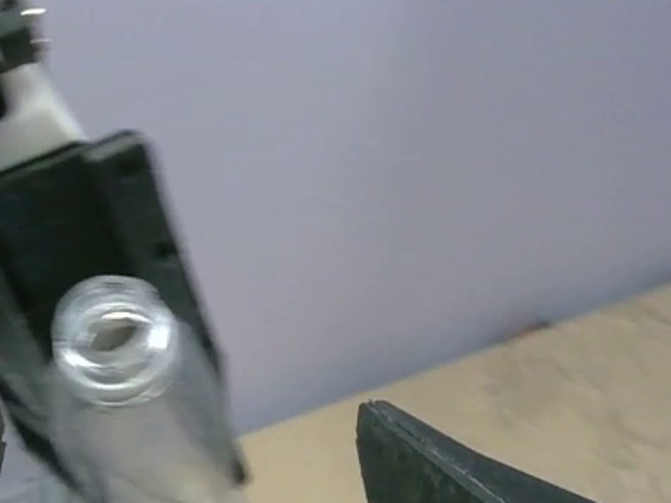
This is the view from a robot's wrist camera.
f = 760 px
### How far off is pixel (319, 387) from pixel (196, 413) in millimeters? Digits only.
655

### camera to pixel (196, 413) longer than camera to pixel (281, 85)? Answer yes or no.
No.

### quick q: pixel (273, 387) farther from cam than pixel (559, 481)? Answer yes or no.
Yes.

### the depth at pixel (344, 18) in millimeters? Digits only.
714

